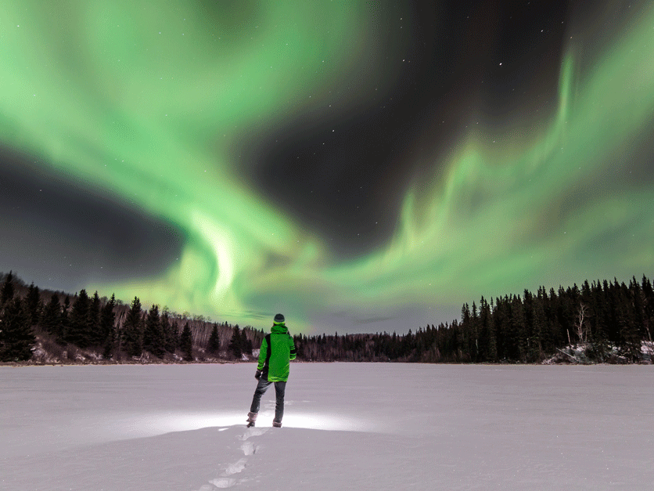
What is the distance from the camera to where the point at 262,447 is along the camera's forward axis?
7.17 m

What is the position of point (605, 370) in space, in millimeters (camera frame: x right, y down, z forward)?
(37131, 16767, 52522)

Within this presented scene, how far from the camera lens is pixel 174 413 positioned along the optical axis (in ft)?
38.8

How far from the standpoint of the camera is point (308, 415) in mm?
11970

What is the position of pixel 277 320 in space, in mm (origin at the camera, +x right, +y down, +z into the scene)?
(-1282, 1930, 10155)

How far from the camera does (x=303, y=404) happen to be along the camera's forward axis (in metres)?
15.2

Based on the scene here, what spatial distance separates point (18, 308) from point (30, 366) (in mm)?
15509

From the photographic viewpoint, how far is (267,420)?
10640 mm

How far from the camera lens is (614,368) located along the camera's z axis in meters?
62.1

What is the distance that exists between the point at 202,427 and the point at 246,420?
1.31 meters

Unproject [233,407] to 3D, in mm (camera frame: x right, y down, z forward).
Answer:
(-3257, 5626, 13792)

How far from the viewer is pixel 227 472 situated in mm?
5572

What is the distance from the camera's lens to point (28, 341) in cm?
6950

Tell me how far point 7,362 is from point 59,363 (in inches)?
316

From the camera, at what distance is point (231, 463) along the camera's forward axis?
6.08m
